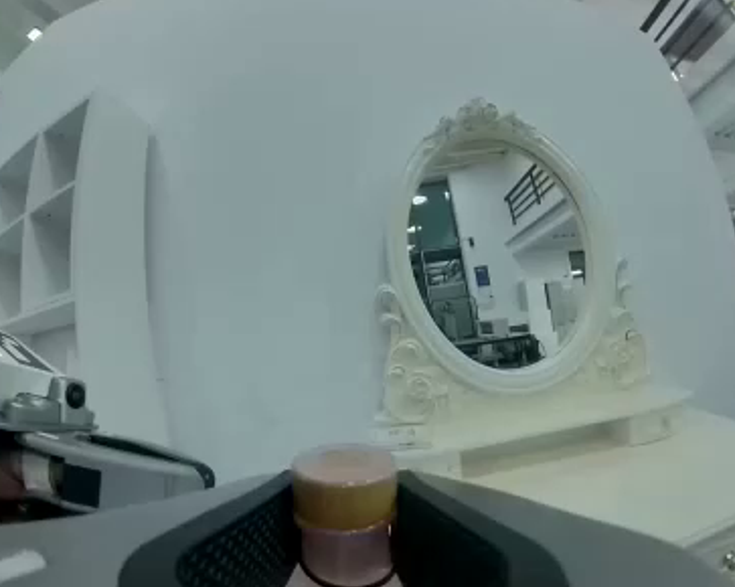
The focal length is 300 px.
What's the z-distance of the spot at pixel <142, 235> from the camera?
80 centimeters.

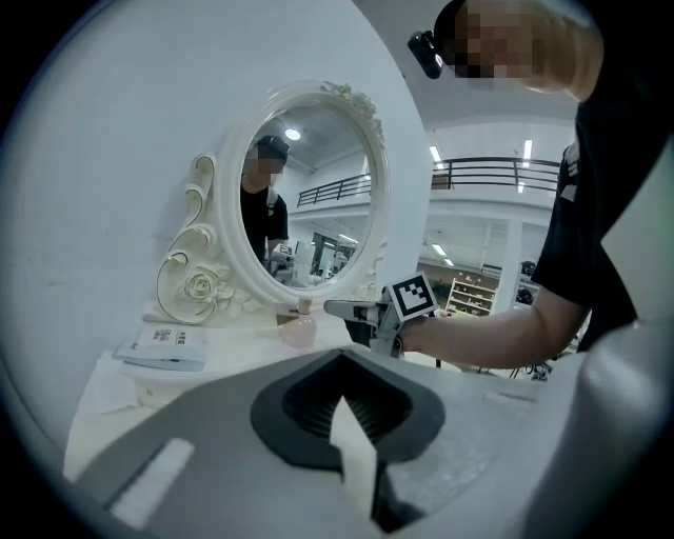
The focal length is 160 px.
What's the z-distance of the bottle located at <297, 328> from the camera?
32 centimeters.

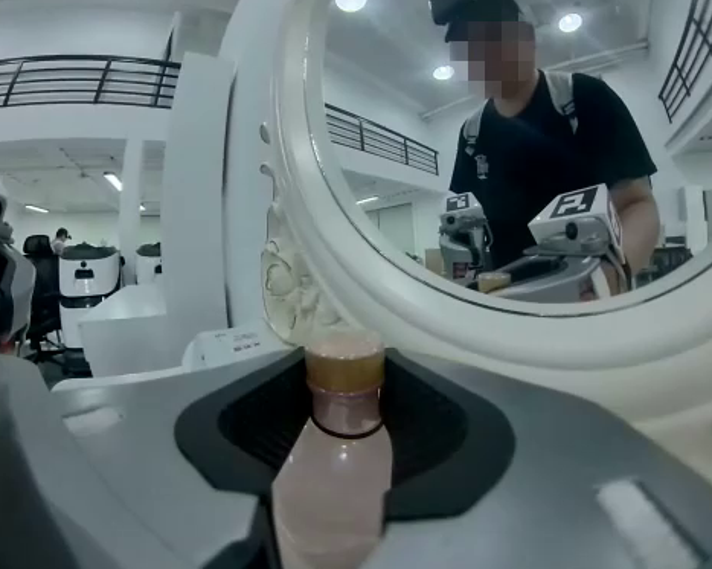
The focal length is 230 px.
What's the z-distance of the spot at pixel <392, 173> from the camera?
414 centimeters.

